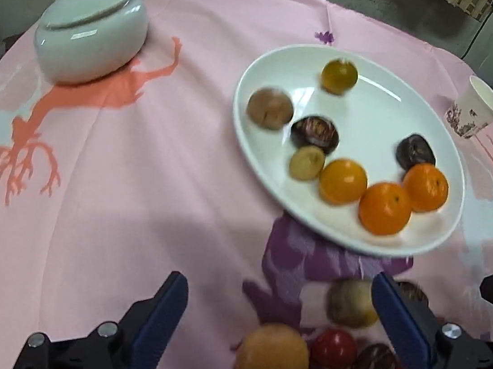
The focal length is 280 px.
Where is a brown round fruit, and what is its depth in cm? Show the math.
Position in the image: (307, 161)
Edge pixels: (298, 179), (315, 146)
Span in the image = √((315 - 298)² + (179 - 146)²) = 37 px
Real span ≈ 3.0 cm
Depth = focal length · real span / span in the image = 280 · 3.0 / 37 = 22.7 cm
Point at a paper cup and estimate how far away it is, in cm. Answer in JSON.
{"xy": [480, 106], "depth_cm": 27.6}
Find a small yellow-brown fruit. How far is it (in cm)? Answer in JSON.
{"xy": [272, 357], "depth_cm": 14.3}
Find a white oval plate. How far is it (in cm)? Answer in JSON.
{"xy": [382, 110], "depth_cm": 30.6}
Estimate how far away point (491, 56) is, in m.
0.822
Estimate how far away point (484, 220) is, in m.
0.281
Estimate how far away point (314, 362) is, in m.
0.171
